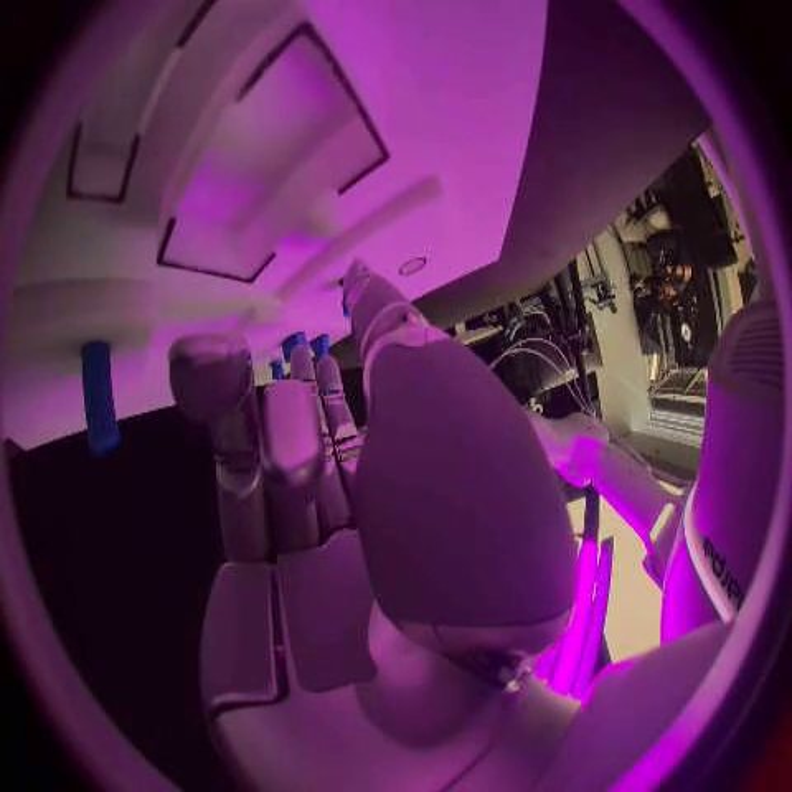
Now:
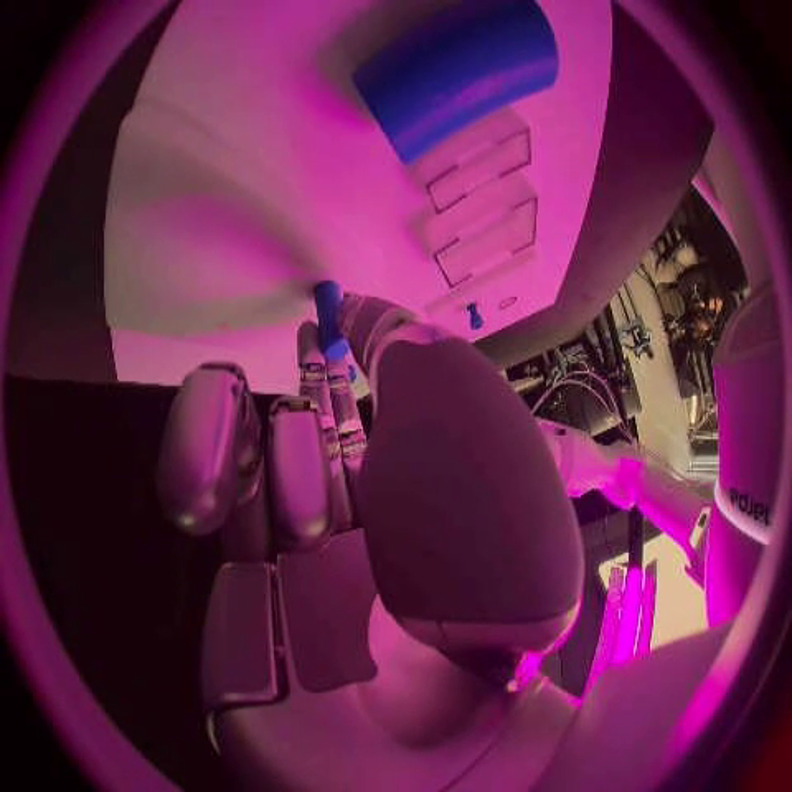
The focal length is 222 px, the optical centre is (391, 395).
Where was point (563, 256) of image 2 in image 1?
[501, 193]
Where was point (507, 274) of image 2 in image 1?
[389, 227]
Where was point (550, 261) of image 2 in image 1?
[476, 200]
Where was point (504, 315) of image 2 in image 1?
[420, 279]
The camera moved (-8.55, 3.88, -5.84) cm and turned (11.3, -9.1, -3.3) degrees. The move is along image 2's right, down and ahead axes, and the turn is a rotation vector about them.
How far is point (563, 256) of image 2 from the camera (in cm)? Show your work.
Match in image 1: (501, 193)
Lens distortion: too large to triangulate
Estimated depth ≈ 17.3 cm
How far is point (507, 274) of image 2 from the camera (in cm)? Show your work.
Match in image 1: (389, 227)
Lens distortion: too large to triangulate
Estimated depth ≈ 17.6 cm
